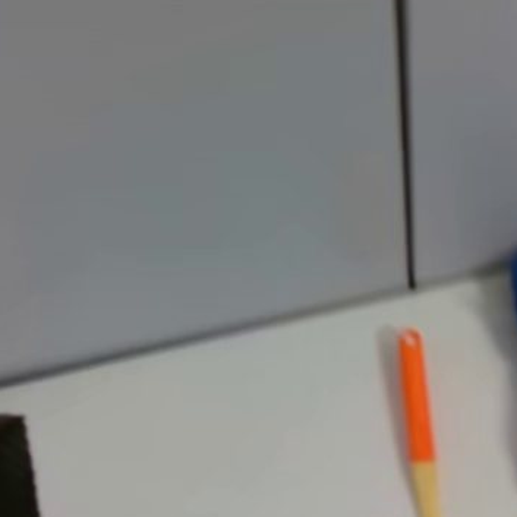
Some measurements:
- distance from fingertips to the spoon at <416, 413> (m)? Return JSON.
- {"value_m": 0.401}
